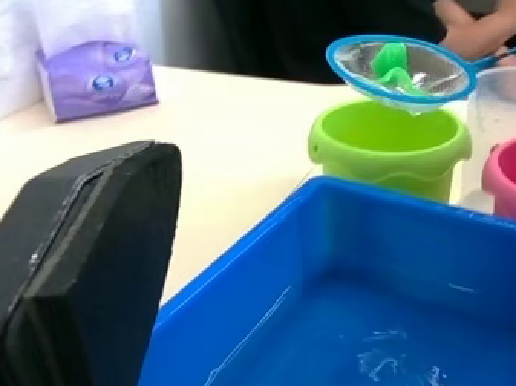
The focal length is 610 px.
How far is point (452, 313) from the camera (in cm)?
38.2
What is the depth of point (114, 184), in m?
0.072
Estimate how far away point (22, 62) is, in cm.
73.4
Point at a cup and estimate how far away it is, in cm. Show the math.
Pixel: (383, 132)
Edges: (314, 125), (461, 160)
Apparent span = sqrt((461 - 314)**2 + (160 - 125)**2) = 151 px
Real span ~ 10.8 cm
Depth = focal length * real span / apparent span = 610 * 10.8 / 151 = 43.6 cm
